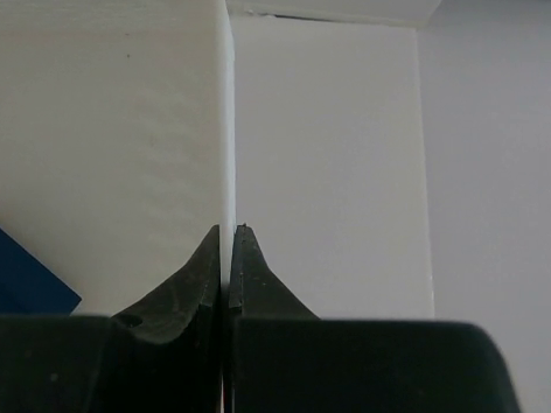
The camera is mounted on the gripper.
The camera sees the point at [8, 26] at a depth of 17.4 centimetres.
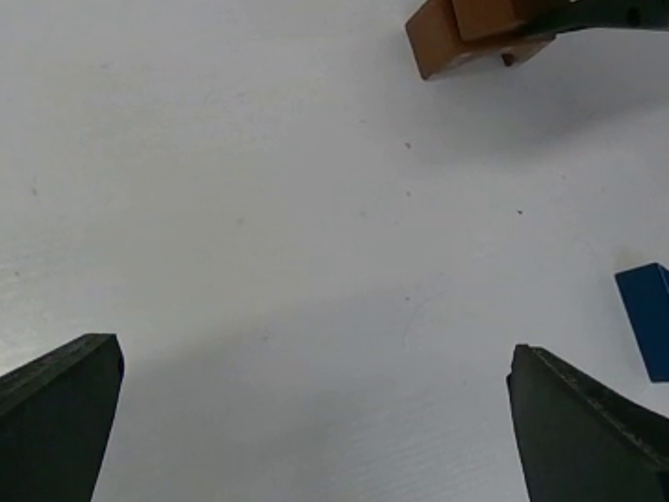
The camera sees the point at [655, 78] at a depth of 39.8 centimetres.
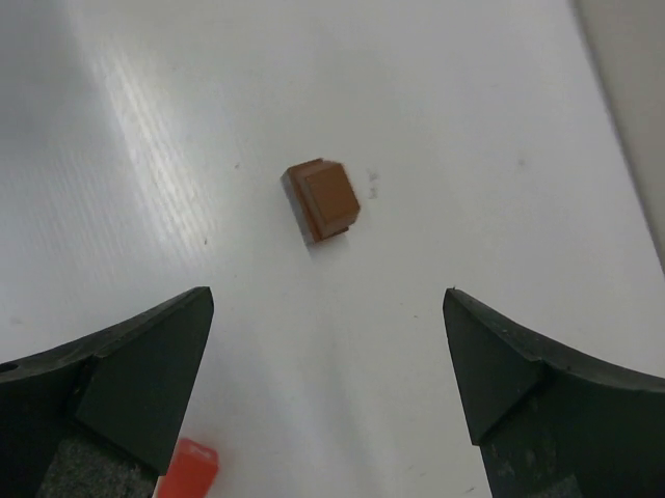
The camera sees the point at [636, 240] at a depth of 45.6 centimetres.
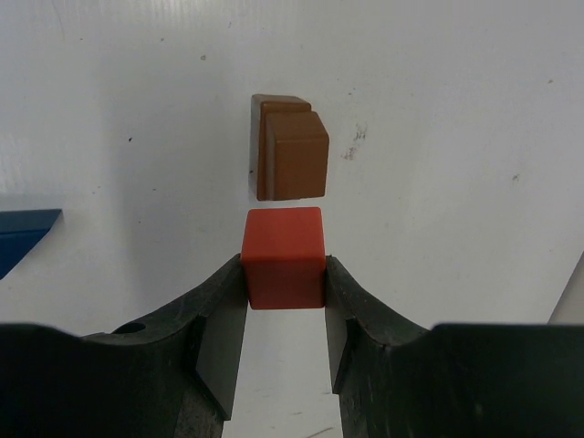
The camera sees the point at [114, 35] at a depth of 18.4 centimetres.
